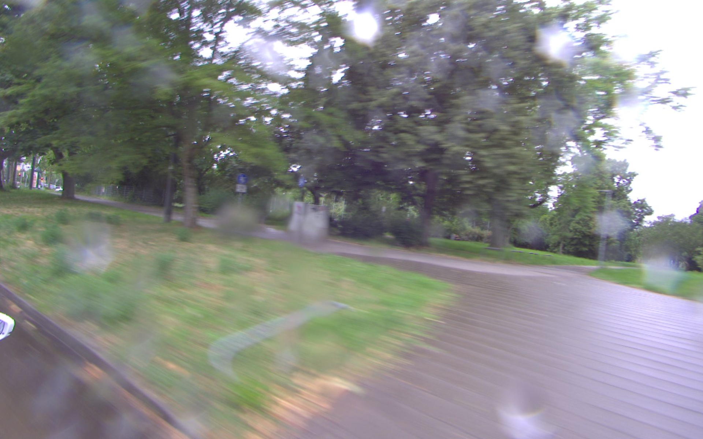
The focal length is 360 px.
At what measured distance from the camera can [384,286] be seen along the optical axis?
6471 mm

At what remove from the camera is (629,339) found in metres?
4.99

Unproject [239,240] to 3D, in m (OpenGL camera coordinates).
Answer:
(-3.19, -0.31, -10.16)

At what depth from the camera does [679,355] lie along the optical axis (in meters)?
4.56

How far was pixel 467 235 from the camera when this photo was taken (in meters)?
51.0

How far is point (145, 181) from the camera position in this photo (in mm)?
30078

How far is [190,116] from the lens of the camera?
415 inches

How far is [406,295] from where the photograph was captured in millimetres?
6093

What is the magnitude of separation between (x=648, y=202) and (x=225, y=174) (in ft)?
192

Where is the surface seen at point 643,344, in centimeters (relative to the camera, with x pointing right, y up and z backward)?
(388, -149, -482)

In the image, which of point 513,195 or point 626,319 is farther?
point 513,195

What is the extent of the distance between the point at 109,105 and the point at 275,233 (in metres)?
7.47

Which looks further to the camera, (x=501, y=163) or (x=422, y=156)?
(x=422, y=156)

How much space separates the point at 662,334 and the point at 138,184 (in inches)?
1355

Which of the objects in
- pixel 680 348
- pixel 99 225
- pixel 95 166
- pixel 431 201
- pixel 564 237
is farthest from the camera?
pixel 564 237

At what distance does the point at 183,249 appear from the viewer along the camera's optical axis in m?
8.22

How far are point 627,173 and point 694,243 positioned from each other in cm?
1228

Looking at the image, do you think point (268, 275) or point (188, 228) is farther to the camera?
point (188, 228)

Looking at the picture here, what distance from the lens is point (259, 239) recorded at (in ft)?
38.4

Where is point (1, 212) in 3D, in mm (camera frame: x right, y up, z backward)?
(-13273, 620, -13647)

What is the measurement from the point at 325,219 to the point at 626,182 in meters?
54.8

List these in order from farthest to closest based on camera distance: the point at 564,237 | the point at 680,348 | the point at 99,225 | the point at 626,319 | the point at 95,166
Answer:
the point at 564,237 > the point at 99,225 > the point at 95,166 > the point at 626,319 > the point at 680,348

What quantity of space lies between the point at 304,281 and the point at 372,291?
1.28m
